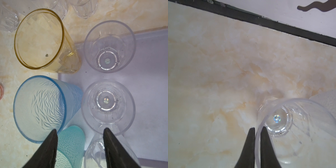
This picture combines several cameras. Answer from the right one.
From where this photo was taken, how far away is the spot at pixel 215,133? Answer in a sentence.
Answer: Looking through the camera, the spot at pixel 215,133 is about 0.164 m away.
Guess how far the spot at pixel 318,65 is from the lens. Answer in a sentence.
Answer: From where the picture was taken, the spot at pixel 318,65 is about 0.204 m away.
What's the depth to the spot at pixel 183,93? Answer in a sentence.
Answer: The picture puts the spot at pixel 183,93 at a depth of 0.166 m.
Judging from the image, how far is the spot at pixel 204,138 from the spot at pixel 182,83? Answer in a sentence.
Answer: The real-world distance between the spot at pixel 204,138 and the spot at pixel 182,83 is approximately 0.095 m.
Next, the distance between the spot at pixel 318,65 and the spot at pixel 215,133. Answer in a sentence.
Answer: Measured point to point, the spot at pixel 318,65 and the spot at pixel 215,133 are 0.244 m apart.
